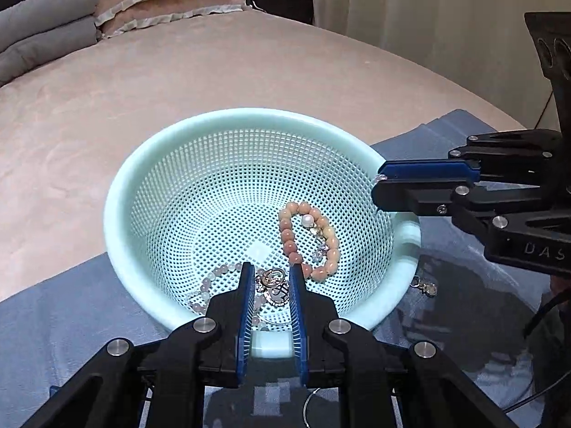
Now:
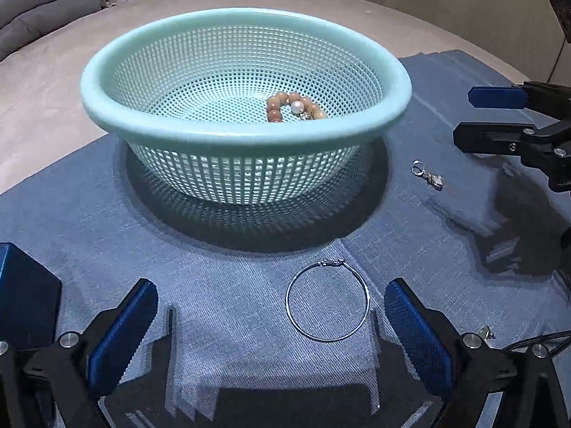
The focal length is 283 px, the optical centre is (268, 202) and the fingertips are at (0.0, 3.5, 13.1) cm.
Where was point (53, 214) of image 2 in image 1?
[83, 327]
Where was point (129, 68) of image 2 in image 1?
[145, 187]
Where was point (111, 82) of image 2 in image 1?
[129, 214]
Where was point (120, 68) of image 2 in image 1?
[137, 191]
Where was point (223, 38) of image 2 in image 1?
[233, 141]
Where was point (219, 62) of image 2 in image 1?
[229, 159]
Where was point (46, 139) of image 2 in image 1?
[57, 232]
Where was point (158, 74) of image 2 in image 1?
[171, 182]
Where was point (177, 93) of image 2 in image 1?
[190, 198]
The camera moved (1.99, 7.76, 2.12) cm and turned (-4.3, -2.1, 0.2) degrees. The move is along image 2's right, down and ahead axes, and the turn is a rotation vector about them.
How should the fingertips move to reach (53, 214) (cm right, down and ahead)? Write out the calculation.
Match in image 1: (83, 327)
Lens distortion: too large to triangulate
Depth ~ 16.3 cm
Right of the camera ~ -15.7 cm
Down from the camera ~ 0.9 cm
Offset = (right, down, depth) - fingertips = (-15.7, 0.9, 16.3) - (0.0, 3.5, 13.1) = (-15.7, -2.6, 3.2) cm
Is that point where the fingertips would close? no
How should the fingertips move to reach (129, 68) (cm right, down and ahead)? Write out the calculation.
Match in image 1: (145, 187)
Lens distortion: too large to triangulate
Depth ~ 17.3 cm
Right of the camera ~ -10.2 cm
Down from the camera ~ -9.8 cm
Offset = (right, down, depth) - fingertips = (-10.2, -9.8, 17.3) - (0.0, 3.5, 13.1) = (-10.2, -13.3, 4.2) cm
Is that point where the fingertips would close? no
